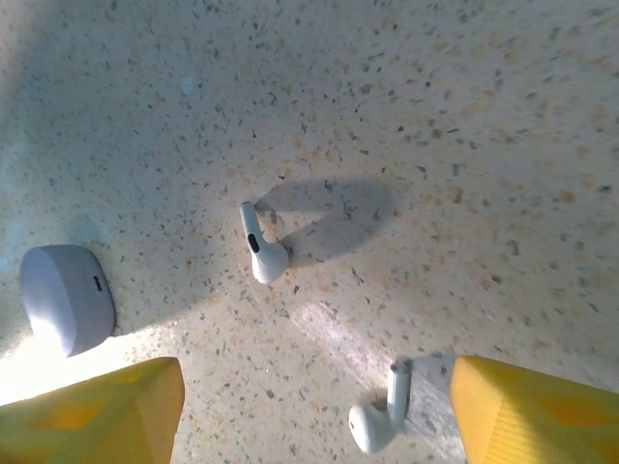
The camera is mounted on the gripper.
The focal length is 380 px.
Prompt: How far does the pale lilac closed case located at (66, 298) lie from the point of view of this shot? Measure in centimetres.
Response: 18.1 cm

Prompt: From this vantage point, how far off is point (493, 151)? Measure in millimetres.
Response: 112 mm

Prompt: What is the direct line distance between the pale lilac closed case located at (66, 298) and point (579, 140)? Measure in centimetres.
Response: 21.4 cm

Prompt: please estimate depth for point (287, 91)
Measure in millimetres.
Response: 142 mm

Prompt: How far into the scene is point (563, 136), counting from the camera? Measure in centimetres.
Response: 10.4 cm

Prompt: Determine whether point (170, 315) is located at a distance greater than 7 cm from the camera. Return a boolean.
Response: true

